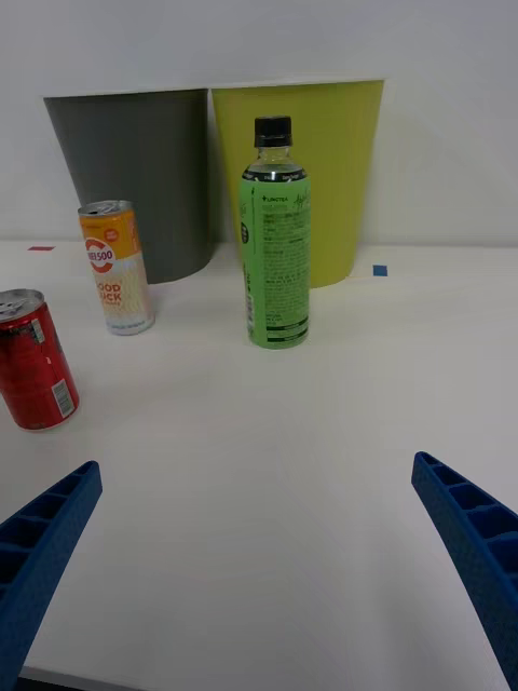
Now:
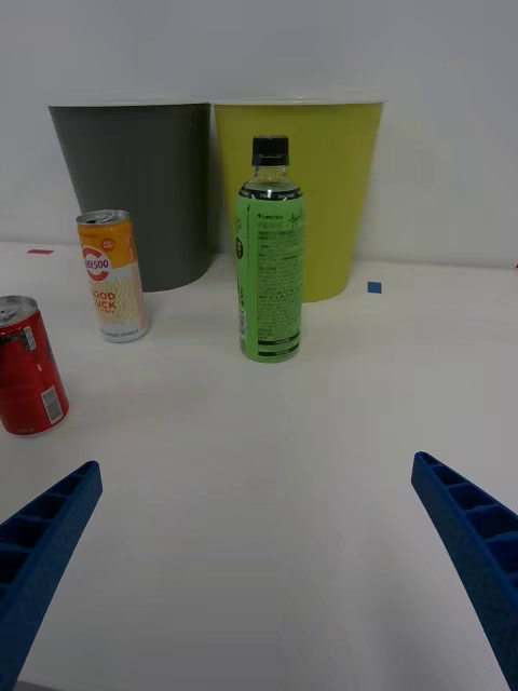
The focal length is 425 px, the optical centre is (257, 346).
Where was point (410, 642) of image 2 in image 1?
[437, 621]
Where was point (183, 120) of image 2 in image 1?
[182, 106]
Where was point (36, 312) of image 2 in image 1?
[42, 305]
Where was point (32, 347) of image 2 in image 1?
[41, 340]
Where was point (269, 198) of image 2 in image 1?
[273, 180]
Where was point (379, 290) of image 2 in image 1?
[385, 274]
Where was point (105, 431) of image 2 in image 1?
[117, 422]
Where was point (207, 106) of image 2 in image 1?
[205, 91]
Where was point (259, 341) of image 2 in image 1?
[268, 327]
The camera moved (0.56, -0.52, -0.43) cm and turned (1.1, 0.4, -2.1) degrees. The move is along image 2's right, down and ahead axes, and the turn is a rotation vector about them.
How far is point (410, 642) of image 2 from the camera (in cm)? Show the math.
Same point in image 1: (437, 621)
Lens distortion: too large to triangulate
Estimated depth ≈ 21.5 cm
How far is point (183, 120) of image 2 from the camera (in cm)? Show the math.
Same point in image 1: (182, 106)
Lens distortion: small
Corrected for the turn = (182, 106) rotated by (-1.1, -0.4, 2.1) degrees = (188, 114)
Disparity in y = 114 - 120 = -6 px, too small to triangulate
Estimated depth ≈ 48.0 cm
